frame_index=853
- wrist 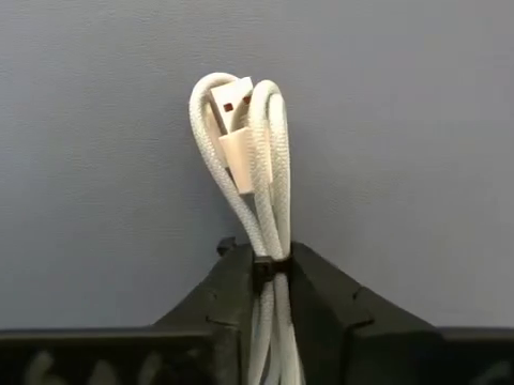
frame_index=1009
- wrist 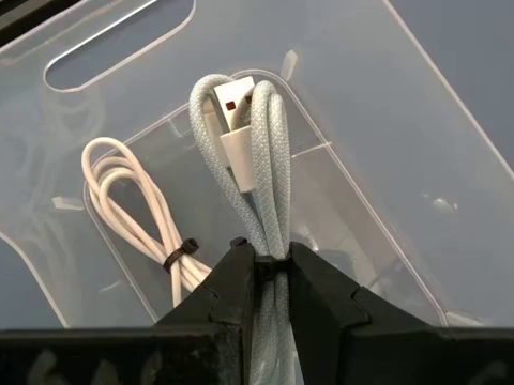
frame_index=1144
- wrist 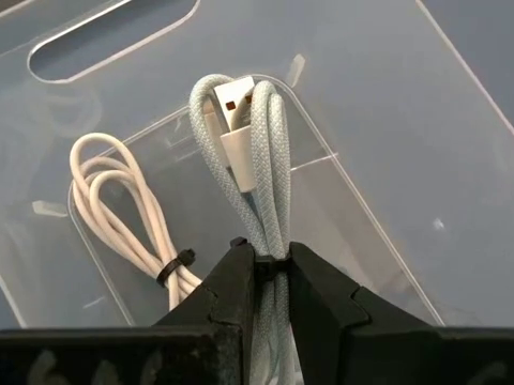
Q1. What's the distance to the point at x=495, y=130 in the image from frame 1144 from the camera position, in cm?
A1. 19.9cm.

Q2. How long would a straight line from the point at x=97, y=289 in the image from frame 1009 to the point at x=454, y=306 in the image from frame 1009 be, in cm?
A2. 19.6cm.

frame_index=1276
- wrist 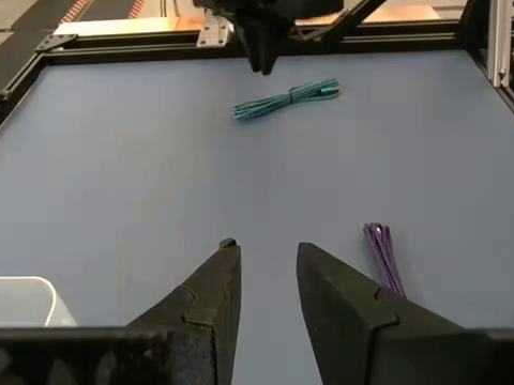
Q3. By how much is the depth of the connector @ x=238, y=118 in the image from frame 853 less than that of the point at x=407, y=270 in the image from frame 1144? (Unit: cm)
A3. 7.7cm.

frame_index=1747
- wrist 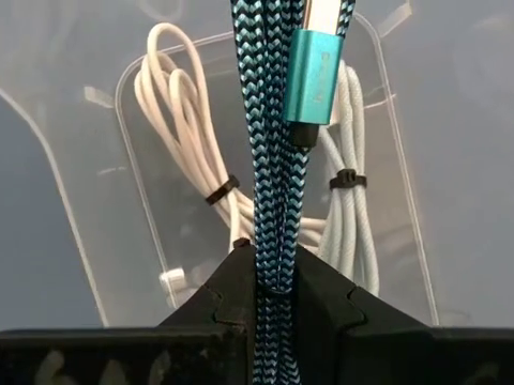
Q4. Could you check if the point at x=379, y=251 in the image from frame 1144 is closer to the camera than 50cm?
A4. Yes.

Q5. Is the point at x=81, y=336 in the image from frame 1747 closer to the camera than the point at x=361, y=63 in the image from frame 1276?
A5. Yes.

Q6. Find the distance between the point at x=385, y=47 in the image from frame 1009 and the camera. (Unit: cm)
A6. 21.1cm.

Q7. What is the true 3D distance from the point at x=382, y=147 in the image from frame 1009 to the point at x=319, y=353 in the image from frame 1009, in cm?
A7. 15.4cm.

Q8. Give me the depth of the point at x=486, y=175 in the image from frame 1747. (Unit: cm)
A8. 18.8cm.

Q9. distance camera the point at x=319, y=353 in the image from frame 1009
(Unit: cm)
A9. 7.4cm.

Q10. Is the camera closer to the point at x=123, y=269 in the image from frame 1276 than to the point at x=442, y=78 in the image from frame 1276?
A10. Yes.

